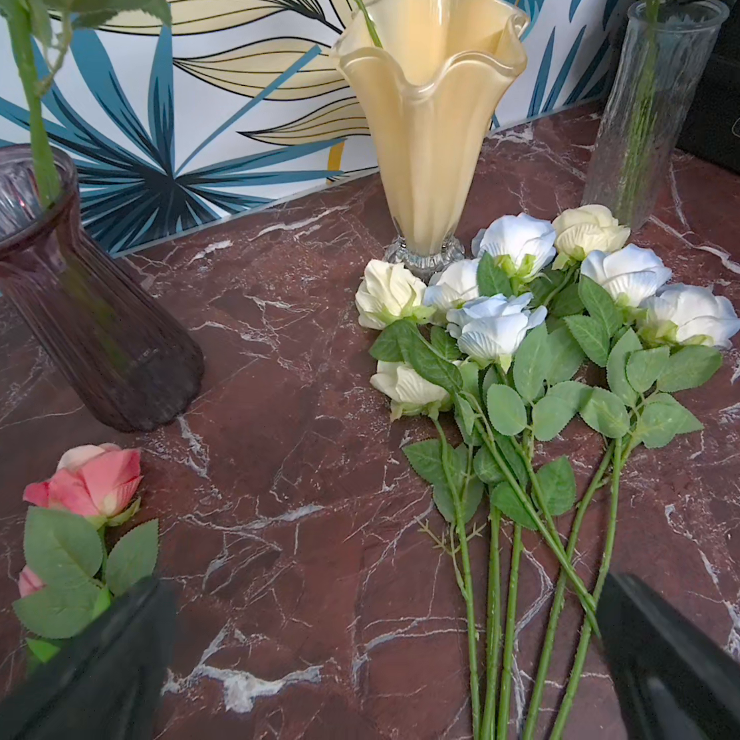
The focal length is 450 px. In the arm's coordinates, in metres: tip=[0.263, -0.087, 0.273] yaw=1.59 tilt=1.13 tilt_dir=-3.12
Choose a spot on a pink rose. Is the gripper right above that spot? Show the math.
Pink rose: pixel (94, 482)
Where the gripper would land: (393, 672)
Offset right in the image ≈ -0.224 m
Offset up in the image ≈ 0.109 m
Image right, in the arm's axes = (cos(yaw), sin(yaw)) = (cos(1.59), sin(1.59)) = (-0.019, 1.000)
Image up, in the arm's axes = (-sin(yaw), cos(yaw)) = (-1.000, -0.019)
Move = offset right × image right + offset up × image up = -0.224 × (-0.019, 1.000) + 0.109 × (-1.000, -0.019) = (-0.105, -0.226) m
Goal = tip + move = (0.263, -0.087) + (-0.105, -0.226) = (0.158, -0.313) m
Length of the move = √((-0.105)² + (-0.226)²) = 0.249 m
Lined up (within 0.02 m)? 0.249 ≥ 0.02, so no
